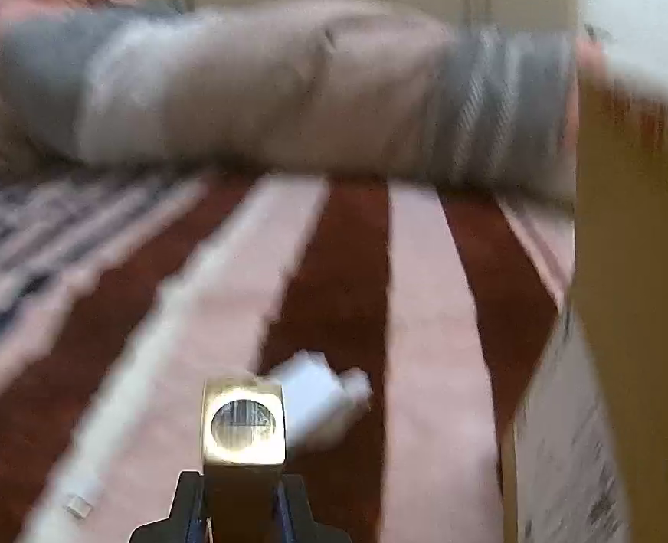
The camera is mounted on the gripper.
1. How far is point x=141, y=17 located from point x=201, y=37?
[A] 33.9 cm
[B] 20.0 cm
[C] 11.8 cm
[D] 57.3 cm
B
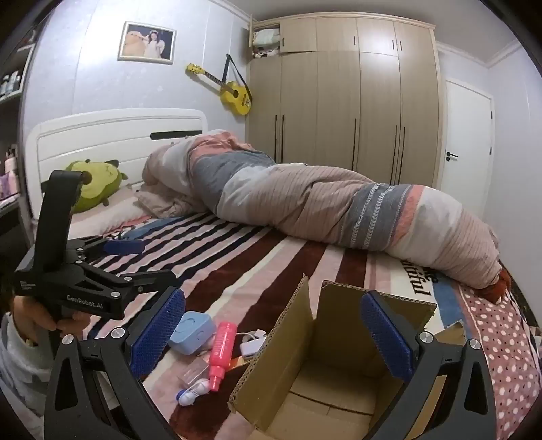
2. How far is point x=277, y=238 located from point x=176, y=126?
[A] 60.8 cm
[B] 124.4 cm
B
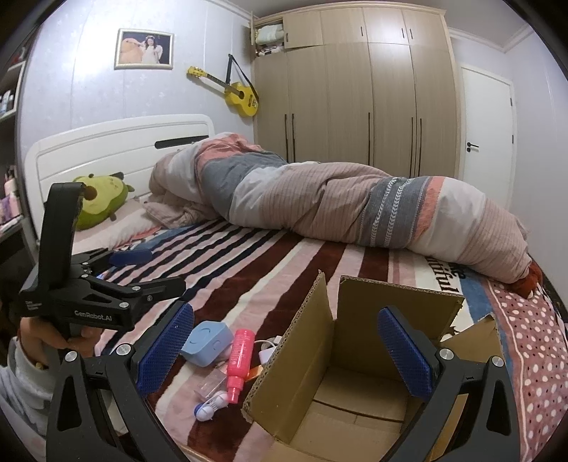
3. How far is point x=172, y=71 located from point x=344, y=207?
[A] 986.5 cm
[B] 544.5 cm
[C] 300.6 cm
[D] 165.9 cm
D
